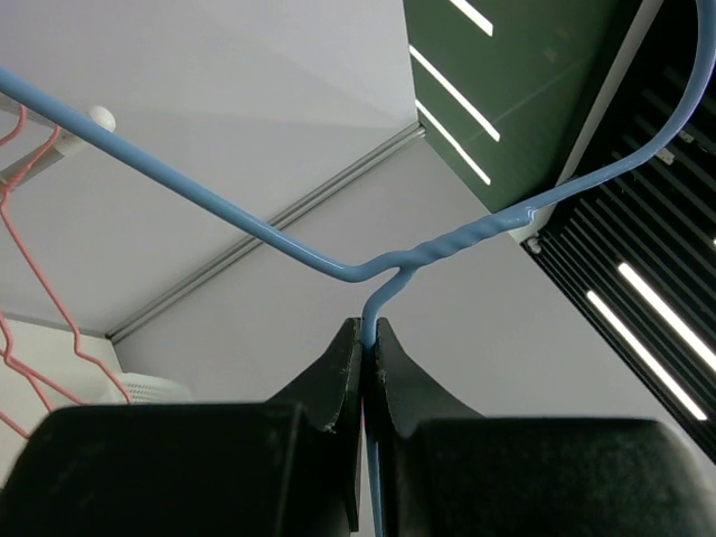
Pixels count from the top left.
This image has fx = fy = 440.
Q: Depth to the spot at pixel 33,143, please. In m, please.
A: About 0.615 meters
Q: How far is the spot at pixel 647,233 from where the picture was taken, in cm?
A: About 234.6 centimeters
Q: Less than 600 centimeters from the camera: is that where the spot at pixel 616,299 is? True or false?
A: True
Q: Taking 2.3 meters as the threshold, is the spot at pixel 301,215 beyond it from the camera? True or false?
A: False
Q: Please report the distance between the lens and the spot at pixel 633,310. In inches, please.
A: About 117.1 inches
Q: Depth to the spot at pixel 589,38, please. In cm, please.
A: About 158.0 centimeters
